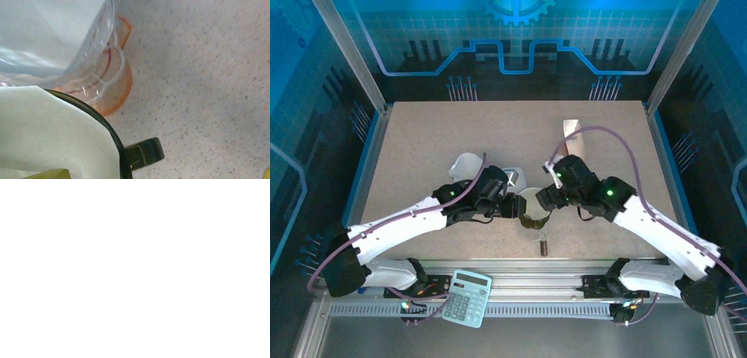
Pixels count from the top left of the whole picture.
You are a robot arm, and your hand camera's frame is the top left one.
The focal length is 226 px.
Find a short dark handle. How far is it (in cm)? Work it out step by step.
Location: (145, 152)
Edges: (141, 141), (149, 165)
Size in the image = √((149 - 141)² + (165 - 141)²) = 25 px
Real size ≈ 1.4 cm
Distance = focal length × real size / size in the image = 226 × 1.4 / 25 = 12.7 cm
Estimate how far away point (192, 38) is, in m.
0.33
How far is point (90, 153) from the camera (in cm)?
10.8
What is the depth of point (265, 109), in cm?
31.3
